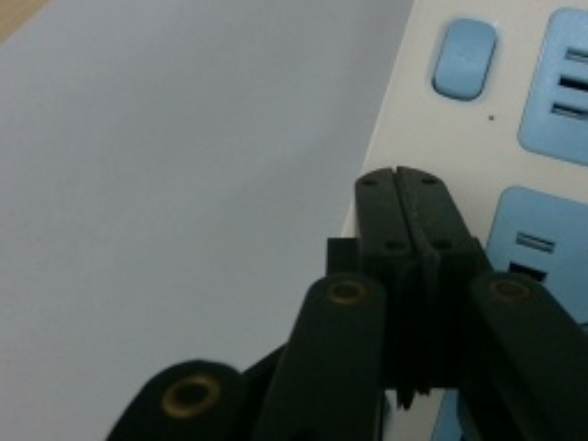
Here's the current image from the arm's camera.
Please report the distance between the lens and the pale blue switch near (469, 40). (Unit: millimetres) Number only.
115

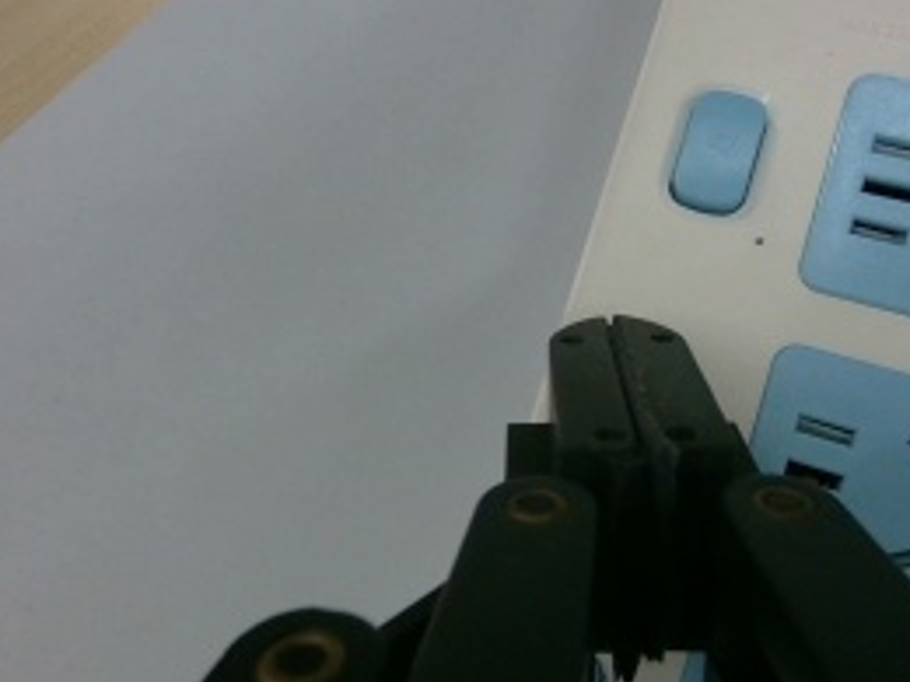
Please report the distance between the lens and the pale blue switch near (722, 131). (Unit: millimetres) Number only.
115

